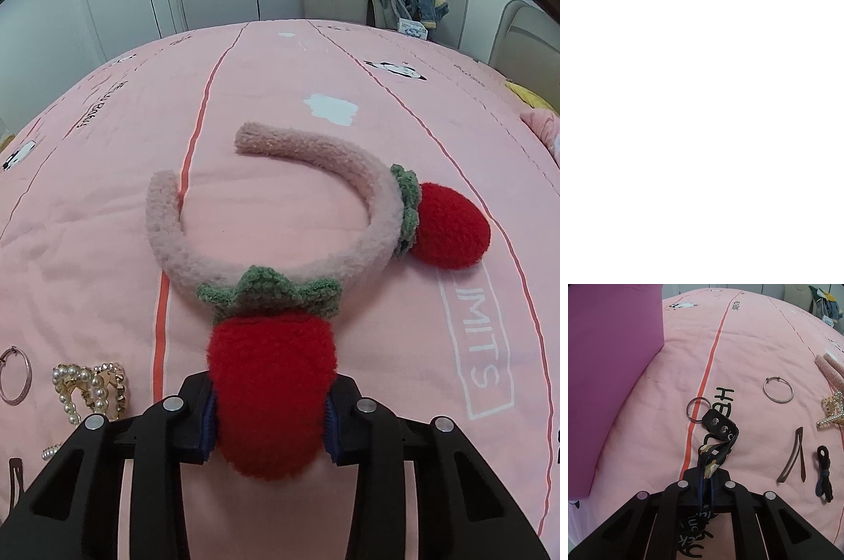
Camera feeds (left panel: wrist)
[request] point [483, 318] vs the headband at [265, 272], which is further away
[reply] point [483, 318]
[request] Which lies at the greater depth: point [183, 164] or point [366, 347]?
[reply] point [183, 164]
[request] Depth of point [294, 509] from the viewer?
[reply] 85 mm
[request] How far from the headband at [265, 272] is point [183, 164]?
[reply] 162 mm
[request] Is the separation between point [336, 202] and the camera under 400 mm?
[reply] yep
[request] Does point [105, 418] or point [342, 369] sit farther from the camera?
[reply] point [342, 369]
